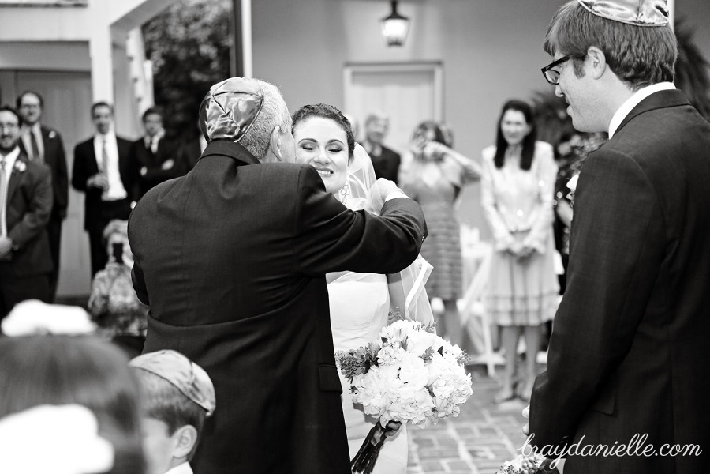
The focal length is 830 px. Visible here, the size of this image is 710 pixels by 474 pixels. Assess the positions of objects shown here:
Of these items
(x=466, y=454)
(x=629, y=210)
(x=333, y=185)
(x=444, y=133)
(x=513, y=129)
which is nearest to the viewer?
(x=629, y=210)

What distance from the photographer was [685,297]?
2029 mm

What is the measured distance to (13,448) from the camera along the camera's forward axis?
1.12m

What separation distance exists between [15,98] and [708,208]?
489 inches

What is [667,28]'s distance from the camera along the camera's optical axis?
7.15 feet

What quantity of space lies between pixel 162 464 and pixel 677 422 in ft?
4.06

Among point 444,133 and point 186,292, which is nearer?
point 186,292

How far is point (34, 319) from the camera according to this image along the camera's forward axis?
1.26 m

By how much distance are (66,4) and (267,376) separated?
996 cm

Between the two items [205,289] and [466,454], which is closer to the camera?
[205,289]

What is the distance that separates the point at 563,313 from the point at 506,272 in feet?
16.9

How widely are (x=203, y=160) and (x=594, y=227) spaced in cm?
111

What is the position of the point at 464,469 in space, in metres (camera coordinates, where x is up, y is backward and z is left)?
(-1.49, -5.31, -0.70)

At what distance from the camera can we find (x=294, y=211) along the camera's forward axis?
88.7 inches

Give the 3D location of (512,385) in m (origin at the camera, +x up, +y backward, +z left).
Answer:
(-1.26, -7.05, -1.34)

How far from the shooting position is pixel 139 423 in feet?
4.09

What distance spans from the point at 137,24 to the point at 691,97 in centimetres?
796

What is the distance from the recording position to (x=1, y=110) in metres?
8.21

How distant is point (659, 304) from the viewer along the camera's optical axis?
6.59 feet

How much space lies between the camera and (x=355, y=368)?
3.07 meters

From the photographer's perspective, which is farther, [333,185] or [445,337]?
[445,337]

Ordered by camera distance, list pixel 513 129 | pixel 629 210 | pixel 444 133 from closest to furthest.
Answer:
pixel 629 210, pixel 513 129, pixel 444 133

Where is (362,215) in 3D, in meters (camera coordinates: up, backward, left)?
(0.06, -2.39, -0.02)
